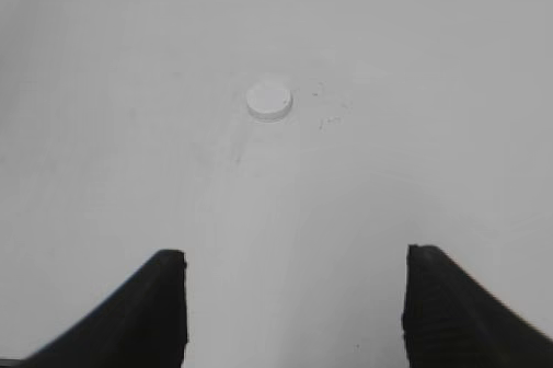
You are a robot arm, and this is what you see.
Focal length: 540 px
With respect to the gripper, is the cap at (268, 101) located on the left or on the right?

Pretty sure it's left.

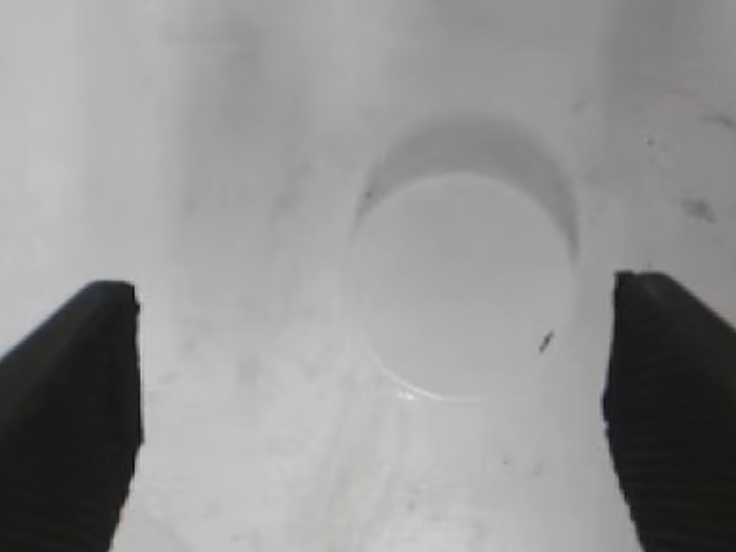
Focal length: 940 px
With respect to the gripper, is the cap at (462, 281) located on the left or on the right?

Pretty sure it's right.

